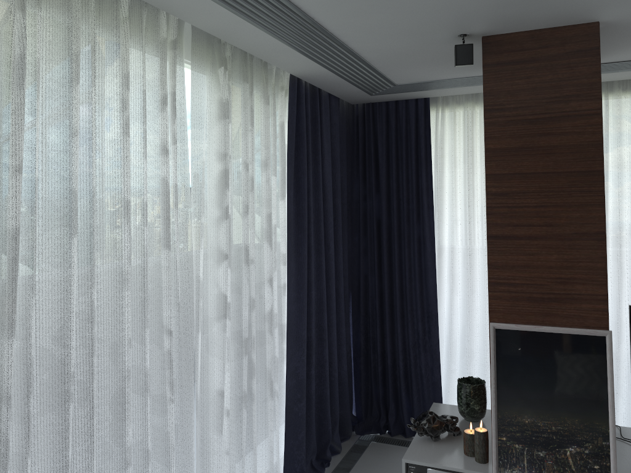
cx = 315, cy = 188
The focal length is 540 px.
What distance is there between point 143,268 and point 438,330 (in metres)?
2.61

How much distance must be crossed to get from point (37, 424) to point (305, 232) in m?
1.95

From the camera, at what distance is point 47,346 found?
1.72 metres

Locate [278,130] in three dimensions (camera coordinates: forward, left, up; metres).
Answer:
(3.22, 0.22, 0.34)

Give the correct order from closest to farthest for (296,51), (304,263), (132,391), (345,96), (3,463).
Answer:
1. (3,463)
2. (132,391)
3. (296,51)
4. (304,263)
5. (345,96)

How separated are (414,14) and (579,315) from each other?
4.89ft

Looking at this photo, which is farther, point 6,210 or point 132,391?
point 132,391

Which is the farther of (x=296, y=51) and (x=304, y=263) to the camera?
(x=304, y=263)

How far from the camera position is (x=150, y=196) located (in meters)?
2.18

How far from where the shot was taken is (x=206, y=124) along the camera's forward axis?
2.59 meters

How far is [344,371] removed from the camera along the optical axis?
3.99m

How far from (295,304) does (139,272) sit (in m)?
1.42

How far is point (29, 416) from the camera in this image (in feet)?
5.32

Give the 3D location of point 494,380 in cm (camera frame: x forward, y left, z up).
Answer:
(250, -82, -88)

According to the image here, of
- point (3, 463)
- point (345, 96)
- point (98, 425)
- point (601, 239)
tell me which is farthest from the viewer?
point (345, 96)

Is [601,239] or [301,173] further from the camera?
[301,173]

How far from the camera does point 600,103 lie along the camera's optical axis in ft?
7.81

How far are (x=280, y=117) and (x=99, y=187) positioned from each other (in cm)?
144

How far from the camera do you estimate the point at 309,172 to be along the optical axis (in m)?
3.55

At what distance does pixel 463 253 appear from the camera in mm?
4082

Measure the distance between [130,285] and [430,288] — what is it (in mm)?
2593

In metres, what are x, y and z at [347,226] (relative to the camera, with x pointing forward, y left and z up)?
(4.29, -0.26, -0.30)

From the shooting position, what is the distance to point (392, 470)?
359 centimetres
